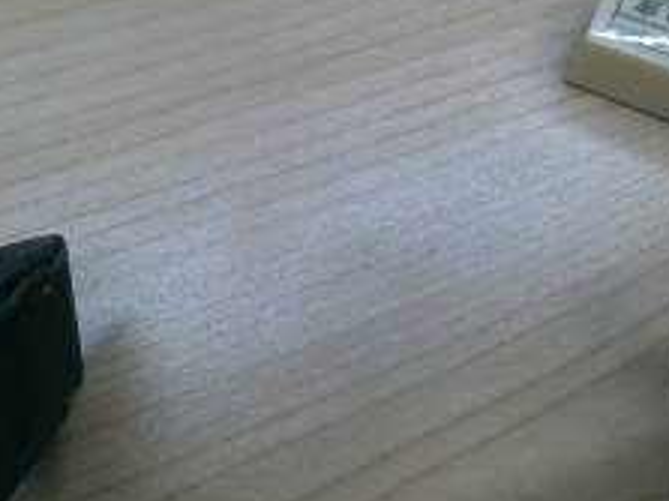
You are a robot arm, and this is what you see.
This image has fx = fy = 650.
how far away is the point at (310, 13) from the camera in this shot
Answer in millimeters. -> ~129 mm
Is the point at (472, 349) in front of the point at (16, 274), as seen from the camera? Reply YES or NO. -> NO
Please tell me the depth of the point at (49, 277) as seen from the camera. Answer in millimeters. -> ~78 mm
In terms of distance to the camera, which is greater: the point at (403, 433) or the point at (130, 109)? -> The point at (130, 109)
